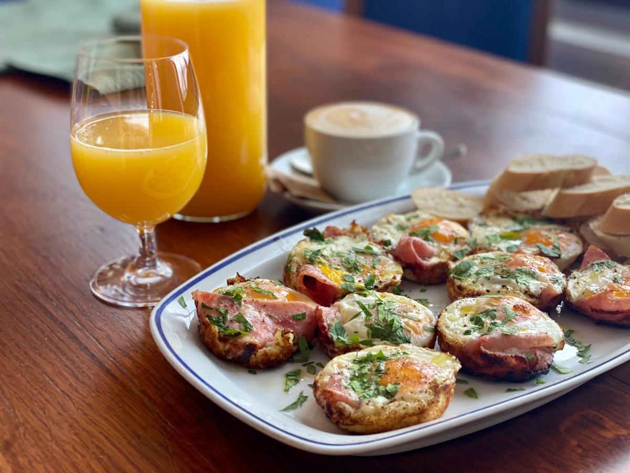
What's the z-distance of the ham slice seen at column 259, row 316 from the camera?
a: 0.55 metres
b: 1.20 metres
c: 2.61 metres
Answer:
a
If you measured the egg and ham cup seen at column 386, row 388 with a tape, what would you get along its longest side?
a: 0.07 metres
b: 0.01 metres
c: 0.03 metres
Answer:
a
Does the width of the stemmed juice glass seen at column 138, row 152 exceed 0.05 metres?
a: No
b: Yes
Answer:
b
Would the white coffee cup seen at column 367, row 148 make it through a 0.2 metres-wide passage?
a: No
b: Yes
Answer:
b
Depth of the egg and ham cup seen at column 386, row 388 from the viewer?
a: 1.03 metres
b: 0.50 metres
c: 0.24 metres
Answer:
b
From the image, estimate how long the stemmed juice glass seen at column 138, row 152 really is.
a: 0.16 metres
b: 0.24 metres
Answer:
a
